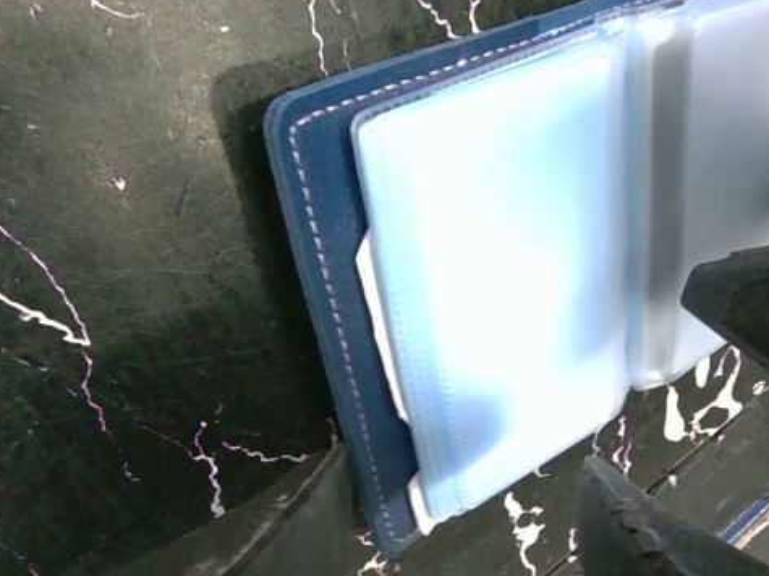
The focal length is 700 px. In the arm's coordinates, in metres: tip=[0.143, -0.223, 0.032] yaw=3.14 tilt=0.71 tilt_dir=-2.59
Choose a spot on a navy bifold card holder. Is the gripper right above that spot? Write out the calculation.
Navy bifold card holder: pixel (522, 170)
Where the gripper would land: (447, 451)
Error right in the image ≈ 0.017 m
Error up in the image ≈ 0.058 m
Image right, in the arm's axes = (cos(yaw), sin(yaw)) = (cos(3.14), sin(3.14)) = (-1.000, 0.002)
Image up, in the arm's axes = (-sin(yaw), cos(yaw)) = (-0.002, -1.000)
Move = error right × image right + error up × image up = 0.017 × (-1.000, 0.002) + 0.058 × (-0.002, -1.000) = (-0.017, -0.058) m
New position = tip + move = (0.143, -0.223) + (-0.017, -0.058) = (0.126, -0.281) m
Distance to move = √((-0.017)² + (-0.058)²) = 0.060 m
Lined up (within 0.02 m)? 0.060 ≥ 0.02, so no
